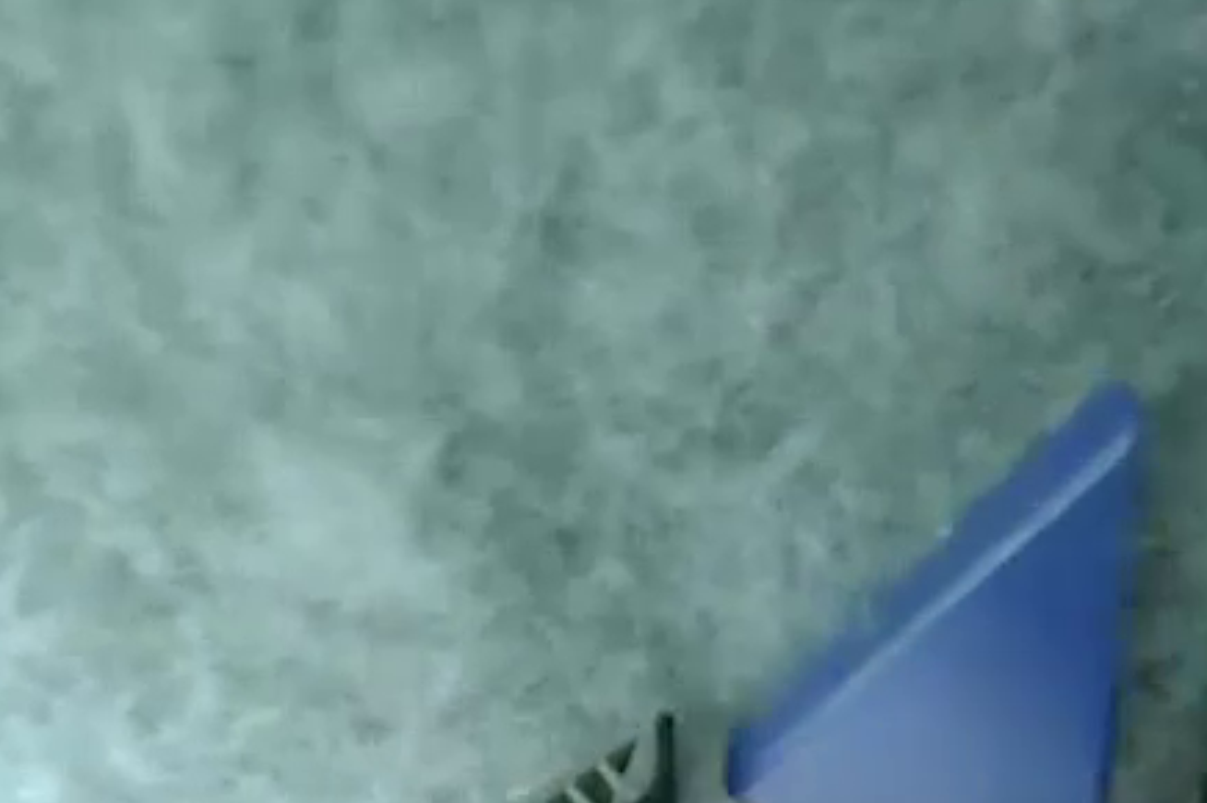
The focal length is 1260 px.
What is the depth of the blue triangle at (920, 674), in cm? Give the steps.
Actual size: about 3.2 cm
Edge pixels: (803, 662), (1117, 695)
Size in the image = sqrt((1117 - 803)^2 + (695 - 662)^2) = 316 px
Distance = focal length * actual size / size in the image = 1260 * 3.2 / 316 = 12.8 cm
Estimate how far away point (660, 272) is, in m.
0.114
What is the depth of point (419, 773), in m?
0.141
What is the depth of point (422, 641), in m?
0.133
